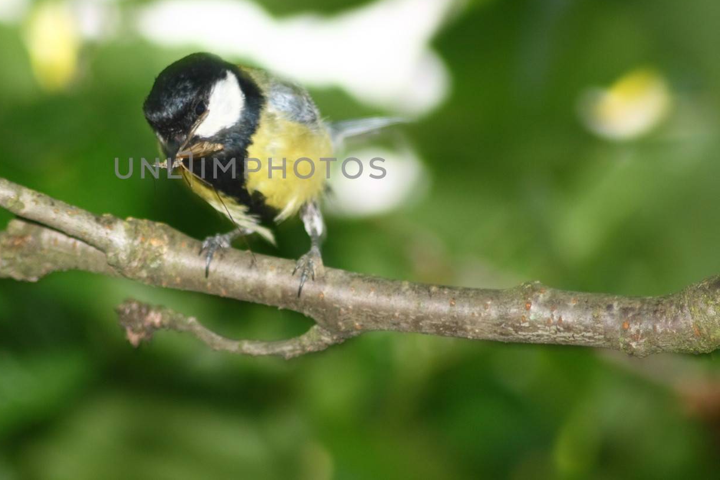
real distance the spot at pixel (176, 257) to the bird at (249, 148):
7 centimetres.
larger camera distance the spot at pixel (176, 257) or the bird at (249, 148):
The bird at (249, 148).
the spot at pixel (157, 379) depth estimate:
48 centimetres.
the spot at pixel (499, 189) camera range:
50 centimetres.
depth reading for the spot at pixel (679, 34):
43 centimetres.
